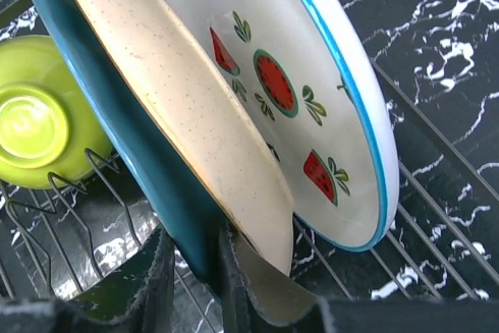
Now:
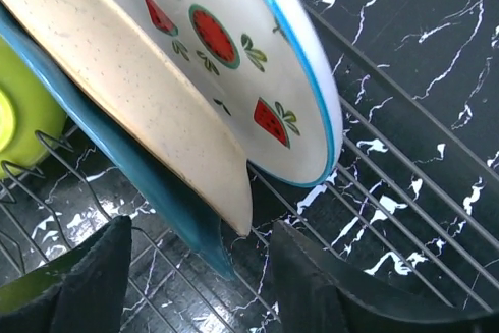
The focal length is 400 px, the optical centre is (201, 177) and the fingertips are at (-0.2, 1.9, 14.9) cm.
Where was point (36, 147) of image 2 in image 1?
[83, 163]
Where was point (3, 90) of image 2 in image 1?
[62, 105]
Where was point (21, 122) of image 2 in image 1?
[74, 138]
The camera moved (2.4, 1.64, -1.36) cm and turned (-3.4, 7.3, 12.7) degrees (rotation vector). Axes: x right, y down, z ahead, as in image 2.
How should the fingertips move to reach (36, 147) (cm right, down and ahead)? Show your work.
In image 1: (83, 163)
Lens distortion: small
Without the rotation = (83, 163) rotated by (3.4, -7.3, -12.7) degrees = (22, 172)
Disparity in y = 172 − 147 = 25 px
Pixels from centre = 172 − 177 = -5 px
Depth = (focal length × move down − pixels from centre × move ahead) ÷ disparity = (400 × 1.64 − (-5) × (-1.36)) ÷ 25 = (656 − 6.8) ÷ 25 = 649.2 ÷ 25 = 26.0 cm
Right of the camera = (x − centre x) × depth ÷ focal length = (36 − 201) × 26.0 ÷ 400 = -10.7 cm
Down from the camera = (y − centre y) × depth ÷ focal length = (147 − 177) × 26.0 ÷ 400 = -1.9 cm
From the fingertips = (right, down, depth) − fingertips = (-10.7, -1.9, 26.0) − (-0.2, 1.9, 14.9) = (-10.5, -3.8, 11.1) cm
Would closing now pinch that exact spot? no
